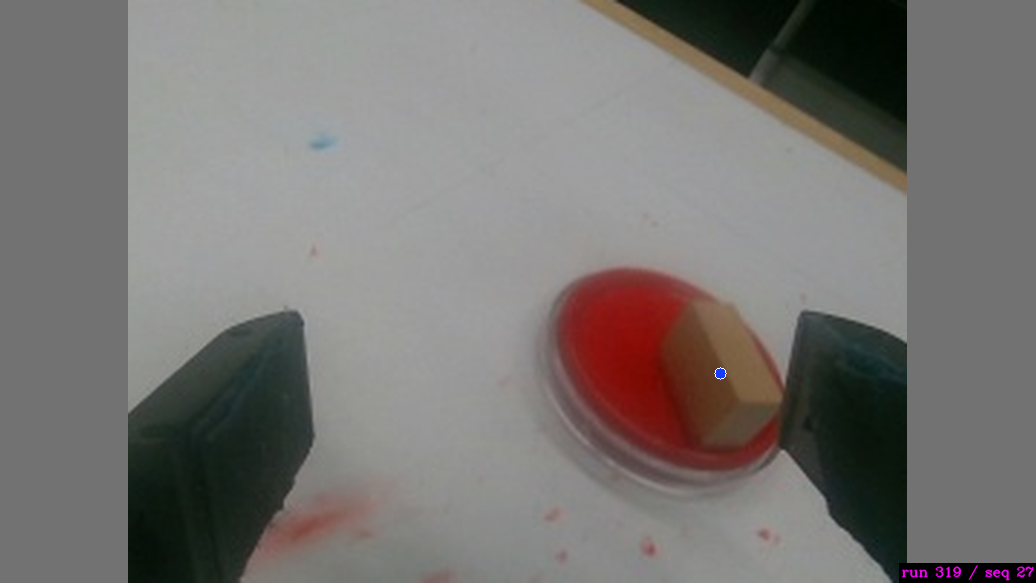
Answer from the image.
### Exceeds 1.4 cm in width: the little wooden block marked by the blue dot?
yes

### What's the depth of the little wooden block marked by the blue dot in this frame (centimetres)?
16.1 cm

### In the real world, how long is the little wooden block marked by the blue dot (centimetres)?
3.9 cm

